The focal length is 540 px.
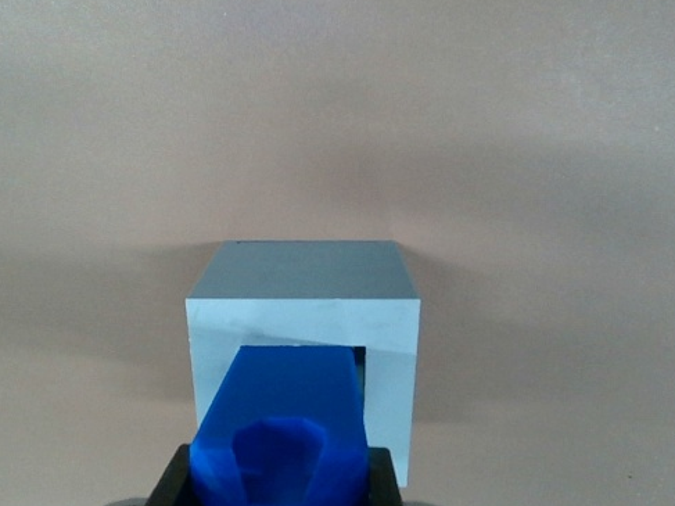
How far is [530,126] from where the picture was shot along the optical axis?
0.861 ft

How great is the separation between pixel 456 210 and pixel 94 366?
0.217 m

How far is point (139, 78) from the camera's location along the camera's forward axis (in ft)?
0.819

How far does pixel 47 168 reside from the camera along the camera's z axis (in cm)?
26.1

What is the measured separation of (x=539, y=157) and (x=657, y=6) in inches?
3.17

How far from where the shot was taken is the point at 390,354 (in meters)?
0.210

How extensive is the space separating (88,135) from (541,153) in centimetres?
22.1

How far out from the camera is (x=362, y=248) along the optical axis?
0.264 metres

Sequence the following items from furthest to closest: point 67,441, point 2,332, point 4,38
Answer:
1. point 67,441
2. point 2,332
3. point 4,38

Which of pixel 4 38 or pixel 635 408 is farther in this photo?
pixel 635 408

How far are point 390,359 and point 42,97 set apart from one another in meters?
0.202

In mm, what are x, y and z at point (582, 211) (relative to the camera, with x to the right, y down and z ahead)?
(125, -21, 276)

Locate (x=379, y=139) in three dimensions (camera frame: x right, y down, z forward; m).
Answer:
(0.020, -0.055, 0.262)

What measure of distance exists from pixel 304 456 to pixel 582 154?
206 millimetres

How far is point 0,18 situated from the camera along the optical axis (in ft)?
0.787

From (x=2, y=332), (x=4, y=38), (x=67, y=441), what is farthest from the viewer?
(x=67, y=441)

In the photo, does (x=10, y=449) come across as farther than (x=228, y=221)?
Yes

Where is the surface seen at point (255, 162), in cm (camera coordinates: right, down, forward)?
(-4.0, -4.4, 26.3)

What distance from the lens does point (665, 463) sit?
1.074ft

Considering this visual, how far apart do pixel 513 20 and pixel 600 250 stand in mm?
124

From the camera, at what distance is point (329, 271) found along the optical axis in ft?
0.766

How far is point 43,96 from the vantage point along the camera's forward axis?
250mm

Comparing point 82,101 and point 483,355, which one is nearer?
point 82,101
